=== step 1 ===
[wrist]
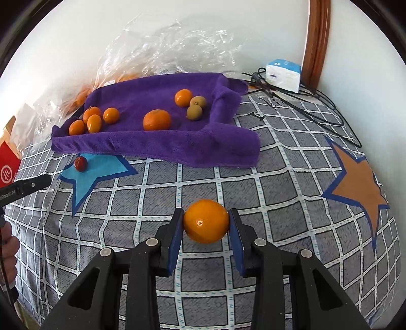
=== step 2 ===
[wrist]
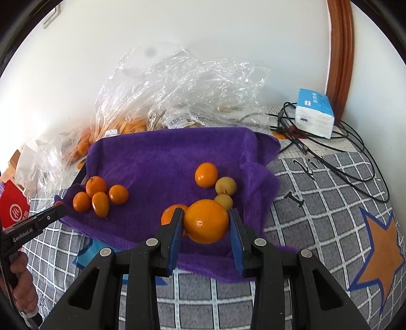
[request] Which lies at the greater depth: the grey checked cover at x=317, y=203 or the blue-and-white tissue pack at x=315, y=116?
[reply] the blue-and-white tissue pack
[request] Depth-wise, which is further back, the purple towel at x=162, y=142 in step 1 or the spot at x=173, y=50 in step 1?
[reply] the spot at x=173, y=50 in step 1
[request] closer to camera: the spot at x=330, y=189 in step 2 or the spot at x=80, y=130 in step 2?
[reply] the spot at x=330, y=189 in step 2
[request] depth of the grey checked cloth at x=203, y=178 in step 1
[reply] 174 mm
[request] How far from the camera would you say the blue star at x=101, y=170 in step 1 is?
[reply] 189 mm
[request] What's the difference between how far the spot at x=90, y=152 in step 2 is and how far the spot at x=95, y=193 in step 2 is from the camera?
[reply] 65 mm
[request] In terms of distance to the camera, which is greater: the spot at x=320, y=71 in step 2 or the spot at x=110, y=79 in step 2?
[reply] the spot at x=320, y=71 in step 2
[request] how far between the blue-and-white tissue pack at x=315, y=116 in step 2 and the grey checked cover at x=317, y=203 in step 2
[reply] 182 mm
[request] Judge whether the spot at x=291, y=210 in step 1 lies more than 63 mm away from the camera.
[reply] yes
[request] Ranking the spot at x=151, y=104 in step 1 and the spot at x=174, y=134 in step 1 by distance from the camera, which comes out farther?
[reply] the spot at x=151, y=104 in step 1
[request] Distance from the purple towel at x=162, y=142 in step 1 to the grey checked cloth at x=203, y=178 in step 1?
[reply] 63 mm
